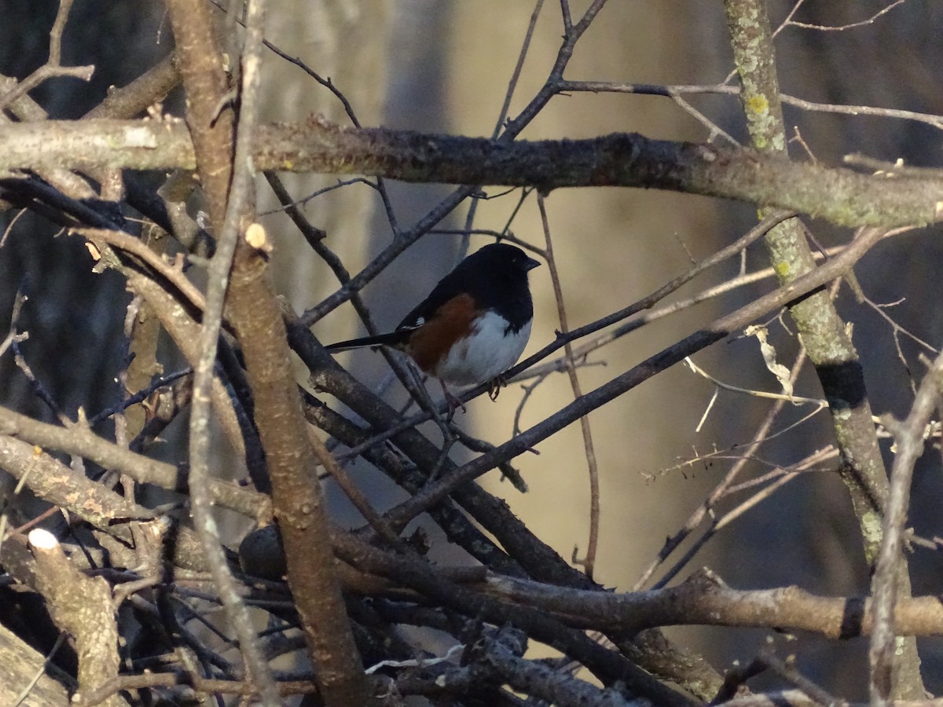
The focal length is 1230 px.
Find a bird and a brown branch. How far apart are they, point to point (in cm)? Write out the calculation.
Bird: pixel (467, 322), depth ≈ 105.3 cm
Brown branch: pixel (636, 376), depth ≈ 75.7 cm
Offset in the image plane ≈ 11.3 cm
Depth offset = 105.3 - 75.7 = 29.6 cm
Straight-line distance = √(offset in the image plane² + depth offset²) = √(11.3² + 29.6²) = 31.7 cm
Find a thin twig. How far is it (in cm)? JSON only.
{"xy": [576, 394], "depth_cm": 83.1}
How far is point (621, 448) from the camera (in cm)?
127.2
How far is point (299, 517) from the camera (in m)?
0.622
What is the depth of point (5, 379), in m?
1.180
